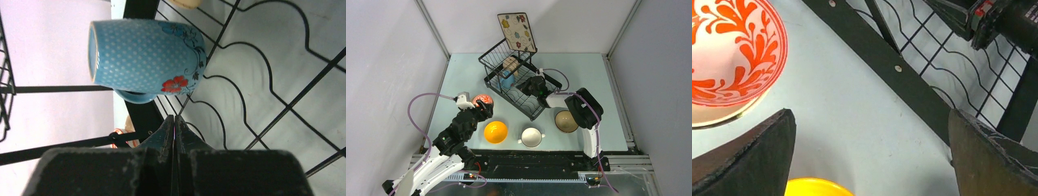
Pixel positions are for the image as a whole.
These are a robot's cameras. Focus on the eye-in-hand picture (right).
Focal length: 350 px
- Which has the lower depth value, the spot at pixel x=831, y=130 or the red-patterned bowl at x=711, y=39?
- The red-patterned bowl at x=711, y=39
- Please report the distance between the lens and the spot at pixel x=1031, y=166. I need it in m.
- 0.08 m
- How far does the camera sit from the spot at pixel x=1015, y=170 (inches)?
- 3 in
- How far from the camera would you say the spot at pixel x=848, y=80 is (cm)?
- 39 cm
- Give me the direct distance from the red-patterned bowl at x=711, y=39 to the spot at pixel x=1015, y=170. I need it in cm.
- 30 cm
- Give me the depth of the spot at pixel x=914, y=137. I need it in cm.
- 41 cm
